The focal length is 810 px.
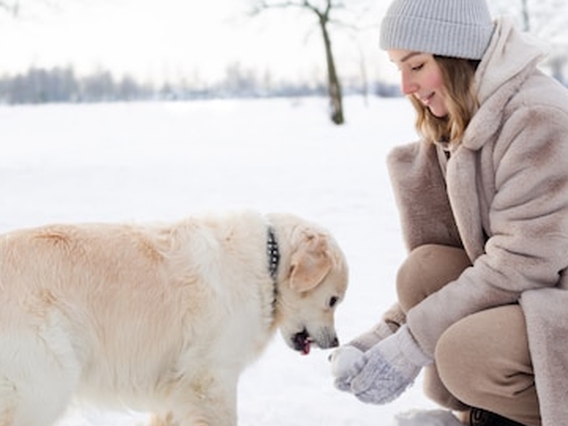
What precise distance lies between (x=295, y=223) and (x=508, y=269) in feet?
3.58

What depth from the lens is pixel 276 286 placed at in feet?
11.1

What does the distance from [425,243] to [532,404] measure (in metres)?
0.83

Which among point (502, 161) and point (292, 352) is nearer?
point (502, 161)

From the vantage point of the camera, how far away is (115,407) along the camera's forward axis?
319cm

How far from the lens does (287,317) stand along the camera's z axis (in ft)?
11.3

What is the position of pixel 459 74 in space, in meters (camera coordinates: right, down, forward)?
(0.62, -0.49, 2.82)

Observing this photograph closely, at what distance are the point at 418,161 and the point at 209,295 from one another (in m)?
0.99

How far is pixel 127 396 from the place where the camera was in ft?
10.4

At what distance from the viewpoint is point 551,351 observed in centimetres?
255

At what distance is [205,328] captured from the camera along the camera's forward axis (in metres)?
3.17

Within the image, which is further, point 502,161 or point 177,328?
point 177,328

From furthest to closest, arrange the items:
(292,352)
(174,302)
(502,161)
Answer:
1. (292,352)
2. (174,302)
3. (502,161)

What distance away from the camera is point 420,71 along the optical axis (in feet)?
9.47

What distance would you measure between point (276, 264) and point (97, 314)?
753mm

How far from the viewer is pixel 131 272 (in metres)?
3.11

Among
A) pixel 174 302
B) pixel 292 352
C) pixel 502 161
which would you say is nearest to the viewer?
pixel 502 161

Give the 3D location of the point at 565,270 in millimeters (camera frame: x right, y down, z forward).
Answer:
(927, 190, 2642)

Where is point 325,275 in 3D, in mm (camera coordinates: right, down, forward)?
(176, 261, 3417)

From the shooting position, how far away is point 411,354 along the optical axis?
2.85 metres

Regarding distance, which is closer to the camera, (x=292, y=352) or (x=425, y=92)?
(x=425, y=92)

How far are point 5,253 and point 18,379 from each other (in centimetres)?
45

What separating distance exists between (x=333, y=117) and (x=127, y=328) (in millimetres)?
22946
